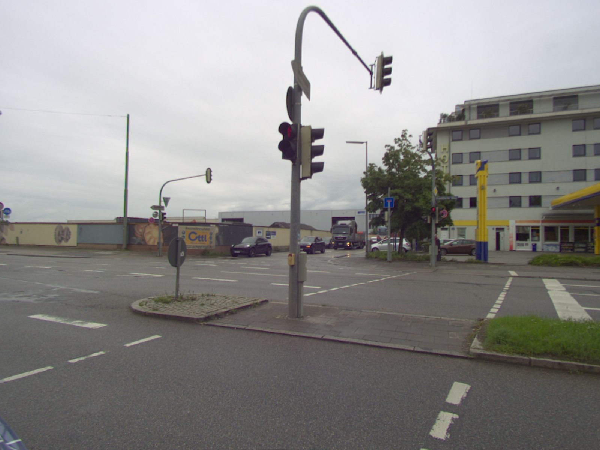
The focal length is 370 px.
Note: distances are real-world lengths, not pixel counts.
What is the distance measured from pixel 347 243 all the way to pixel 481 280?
33.6 meters

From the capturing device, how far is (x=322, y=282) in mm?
11983

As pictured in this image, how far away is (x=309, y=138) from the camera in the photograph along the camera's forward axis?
6286 millimetres

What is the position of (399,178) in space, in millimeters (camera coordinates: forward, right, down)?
(23919, 6259, -2853)

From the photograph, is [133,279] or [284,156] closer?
[284,156]

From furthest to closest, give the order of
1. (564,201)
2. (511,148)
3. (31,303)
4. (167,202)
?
(511,148) → (564,201) → (167,202) → (31,303)

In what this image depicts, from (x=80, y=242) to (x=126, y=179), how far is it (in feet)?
25.8

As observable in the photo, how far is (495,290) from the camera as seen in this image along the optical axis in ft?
37.1

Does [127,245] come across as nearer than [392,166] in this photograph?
No

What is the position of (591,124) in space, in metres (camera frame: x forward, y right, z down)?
(42.64, 31.76, -10.64)

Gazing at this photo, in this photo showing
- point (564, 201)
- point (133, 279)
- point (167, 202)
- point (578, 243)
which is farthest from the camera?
point (578, 243)

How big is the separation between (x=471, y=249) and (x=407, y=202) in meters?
13.9

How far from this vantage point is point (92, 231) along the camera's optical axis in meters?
32.6

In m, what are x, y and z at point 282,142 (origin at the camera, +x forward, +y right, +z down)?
(6.11, -0.29, -1.32)

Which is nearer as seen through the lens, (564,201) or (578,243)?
(564,201)

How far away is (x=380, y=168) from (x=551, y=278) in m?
14.1

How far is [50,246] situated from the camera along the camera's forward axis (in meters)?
34.6

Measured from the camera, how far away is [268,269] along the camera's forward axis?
18.7m

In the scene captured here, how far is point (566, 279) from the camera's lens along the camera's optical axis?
16.1 metres

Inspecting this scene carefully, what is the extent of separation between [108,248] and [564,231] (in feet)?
171

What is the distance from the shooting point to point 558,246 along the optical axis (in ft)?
140

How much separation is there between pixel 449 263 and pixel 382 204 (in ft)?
21.5

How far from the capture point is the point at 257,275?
14.4m
